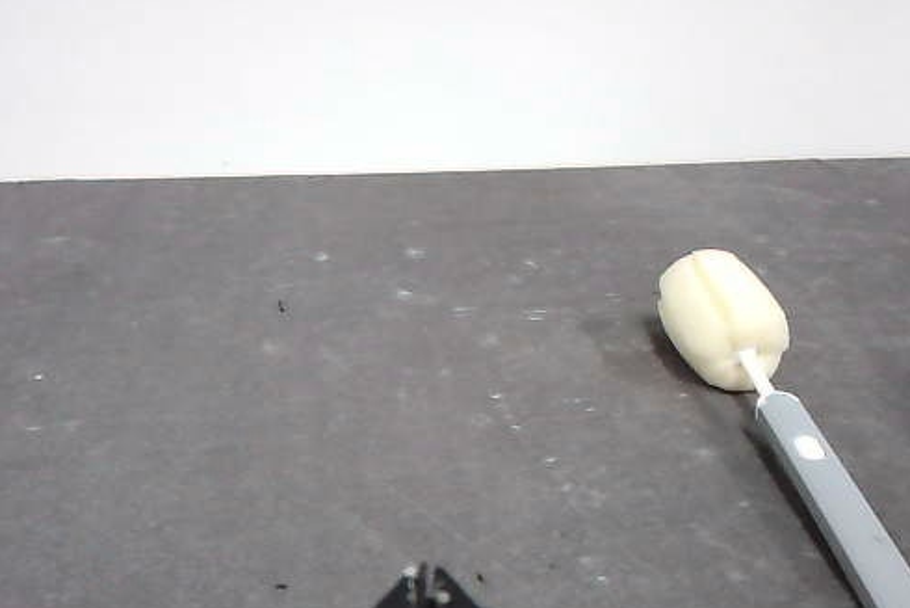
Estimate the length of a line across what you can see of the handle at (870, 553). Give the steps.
Physical size ~ 1.9 cm
Endpoints: (844, 569), (892, 541)
Apparent size = sqrt((892 - 844)**2 + (569 - 541)**2) = 56 px
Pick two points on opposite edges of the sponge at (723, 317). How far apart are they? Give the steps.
Physical size ~ 5.1 cm
Endpoints: (681, 352), (764, 285)
Apparent size = sqrt((764 - 681)**2 + (352 - 285)**2) = 107 px
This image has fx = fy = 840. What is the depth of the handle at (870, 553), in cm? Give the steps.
Depth = focal length * physical size / apparent size = 840 * 1.9 / 56 = 28.5 cm
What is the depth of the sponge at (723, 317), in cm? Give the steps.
Depth = focal length * physical size / apparent size = 840 * 5.1 / 107 = 40.0 cm
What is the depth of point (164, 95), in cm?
67.9
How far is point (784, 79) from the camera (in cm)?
74.6
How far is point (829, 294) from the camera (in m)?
0.538
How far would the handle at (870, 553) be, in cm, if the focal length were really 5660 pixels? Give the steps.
Depth = focal length * physical size / apparent size = 5660 * 1.9 / 56 = 192.0 cm
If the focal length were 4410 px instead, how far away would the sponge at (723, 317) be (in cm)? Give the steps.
Depth = focal length * physical size / apparent size = 4410 * 5.1 / 107 = 210.2 cm
